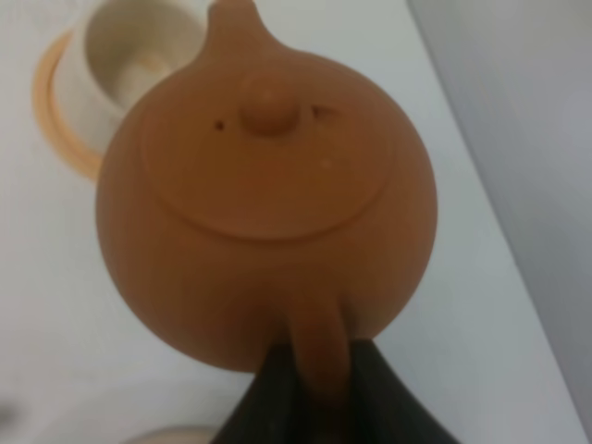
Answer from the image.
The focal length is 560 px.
### Depth to the spot at pixel [52, 168], please.
A) 204 mm
B) 144 mm
A) 204 mm

### Depth to the spot at pixel [476, 132], please.
A) 381 mm
B) 256 mm
A) 381 mm

### Depth to the spot at pixel [516, 251], please.
A) 387 mm
B) 684 mm
A) 387 mm

### Depth to the spot at pixel [30, 414], please.
A) 104 mm
B) 179 mm
C) 35 mm
D) 60 mm
B) 179 mm

### Depth to the spot at pixel [135, 27], please.
A) 954 mm
B) 202 mm
C) 2071 mm
D) 440 mm
B) 202 mm

